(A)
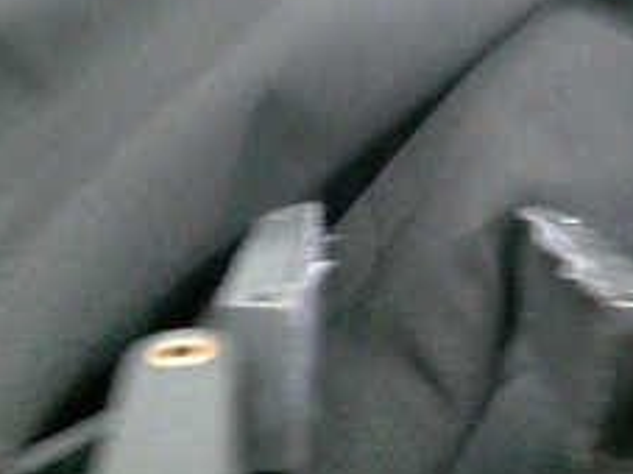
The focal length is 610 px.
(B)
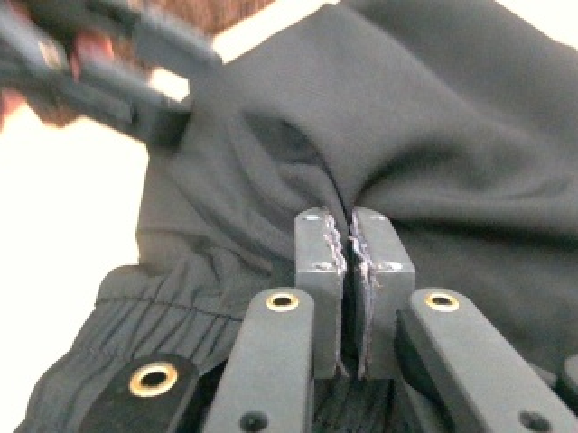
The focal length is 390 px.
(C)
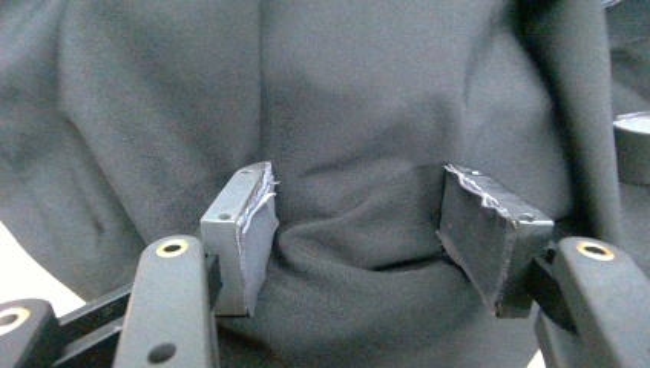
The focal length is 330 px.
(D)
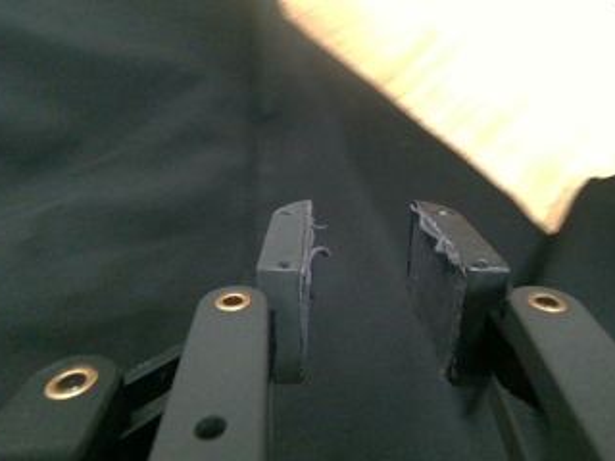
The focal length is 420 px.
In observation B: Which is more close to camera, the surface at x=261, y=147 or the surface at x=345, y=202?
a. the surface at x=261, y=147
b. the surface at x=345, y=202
b
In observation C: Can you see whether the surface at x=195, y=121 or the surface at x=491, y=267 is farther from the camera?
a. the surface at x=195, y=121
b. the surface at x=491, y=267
a
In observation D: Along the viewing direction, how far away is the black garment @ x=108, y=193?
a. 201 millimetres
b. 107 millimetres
a
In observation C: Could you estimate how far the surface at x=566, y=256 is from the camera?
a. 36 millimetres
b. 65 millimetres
b
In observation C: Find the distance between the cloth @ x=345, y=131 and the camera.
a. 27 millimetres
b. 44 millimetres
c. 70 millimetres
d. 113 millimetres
d
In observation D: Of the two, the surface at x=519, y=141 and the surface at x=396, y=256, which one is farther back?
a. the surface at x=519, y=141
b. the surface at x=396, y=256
a
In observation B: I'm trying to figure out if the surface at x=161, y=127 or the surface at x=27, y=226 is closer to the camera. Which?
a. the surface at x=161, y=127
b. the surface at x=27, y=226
a
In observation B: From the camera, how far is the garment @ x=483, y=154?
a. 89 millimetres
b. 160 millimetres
b
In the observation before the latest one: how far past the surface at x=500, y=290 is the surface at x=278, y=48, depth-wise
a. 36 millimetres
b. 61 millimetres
a
